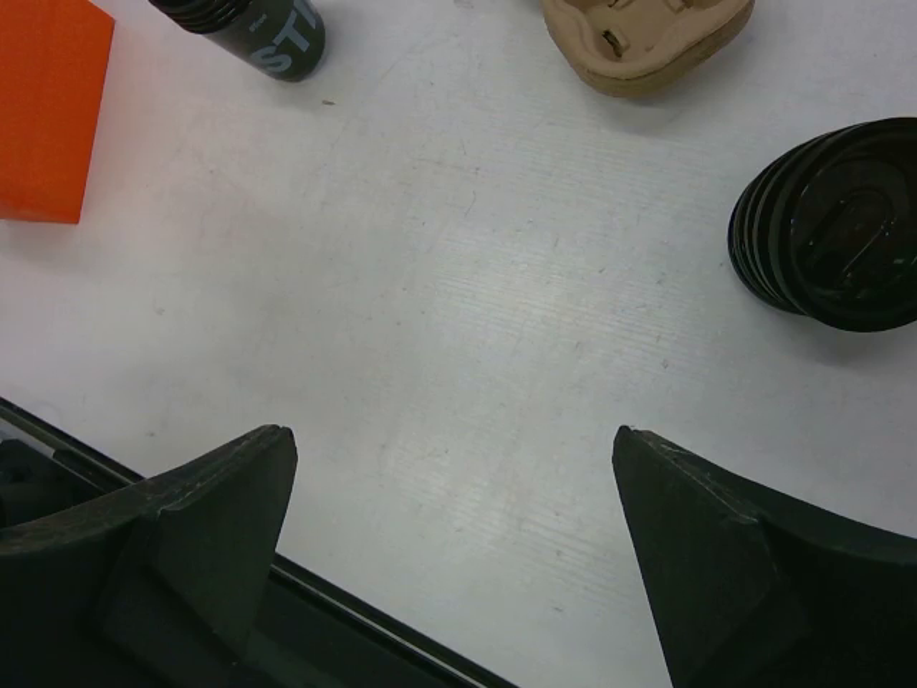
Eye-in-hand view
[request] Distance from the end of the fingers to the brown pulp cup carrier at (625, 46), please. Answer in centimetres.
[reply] 30.0
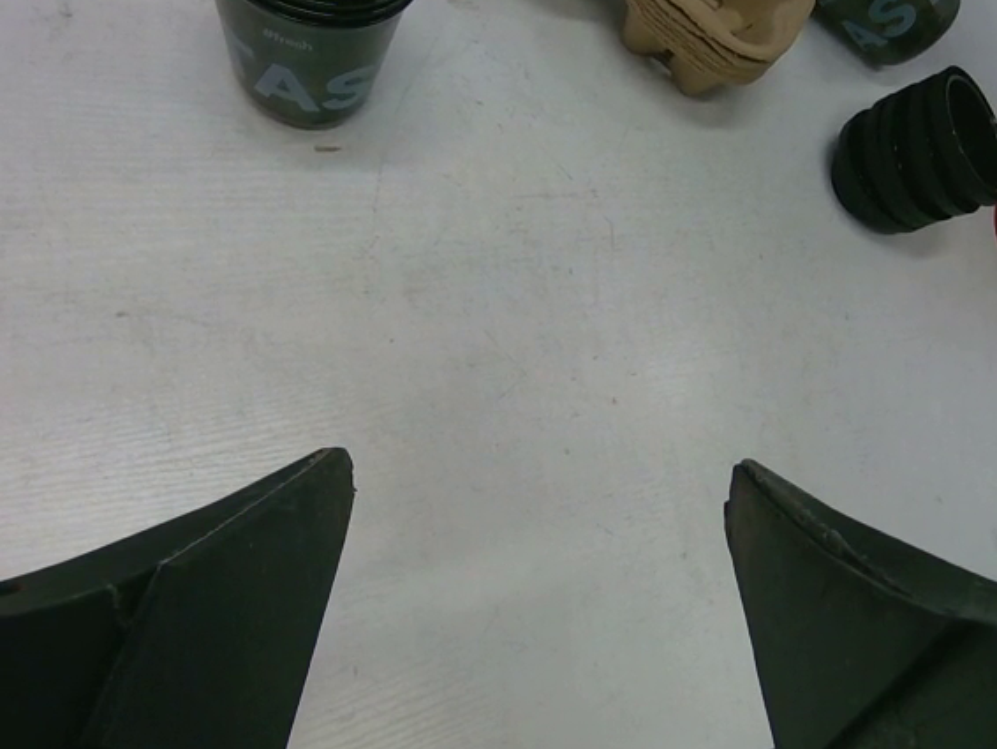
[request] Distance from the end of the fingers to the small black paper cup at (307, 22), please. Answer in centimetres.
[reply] 20.5
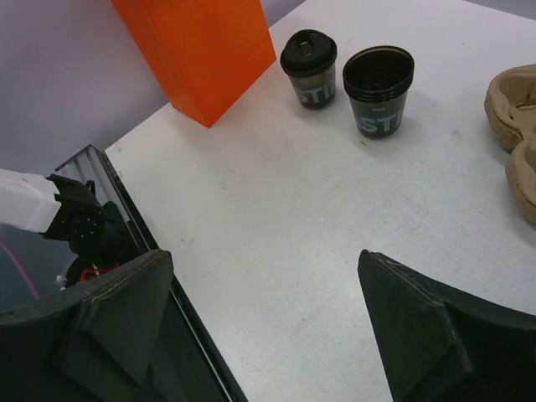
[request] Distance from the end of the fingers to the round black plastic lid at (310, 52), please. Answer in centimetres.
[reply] 42.1
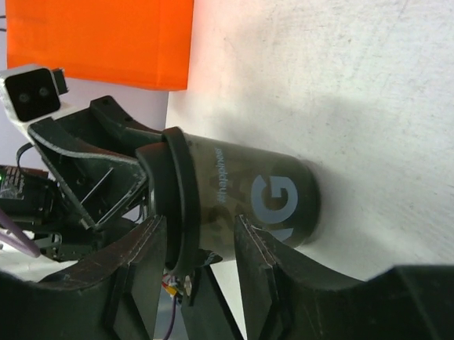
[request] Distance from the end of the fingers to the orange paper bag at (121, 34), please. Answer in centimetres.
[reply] 41.9
